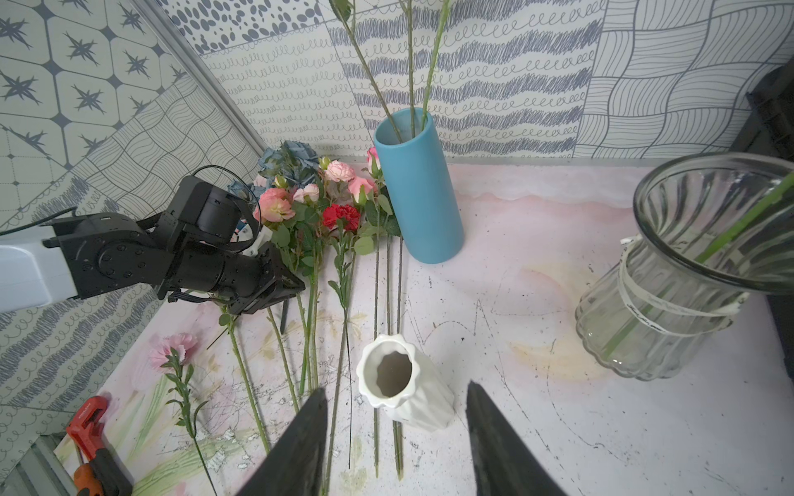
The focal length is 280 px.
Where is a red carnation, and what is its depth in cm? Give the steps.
Position in the image: (337, 212)
Edge pixels: (323, 216), (359, 218)
Span in pixels = sqrt((359 - 323)**2 + (218 - 216)**2) = 36 px
Real span ~ 6.7 cm
Depth = focal length * real span / span in pixels = 280 * 6.7 / 36 = 52.1 cm
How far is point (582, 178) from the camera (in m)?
0.461
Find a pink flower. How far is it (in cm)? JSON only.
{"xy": [180, 342], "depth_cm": 49.3}
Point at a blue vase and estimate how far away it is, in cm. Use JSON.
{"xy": [412, 160], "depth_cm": 31.2}
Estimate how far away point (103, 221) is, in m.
0.282
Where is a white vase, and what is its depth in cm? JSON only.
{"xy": [414, 389], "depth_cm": 20.0}
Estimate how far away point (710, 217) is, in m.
0.202
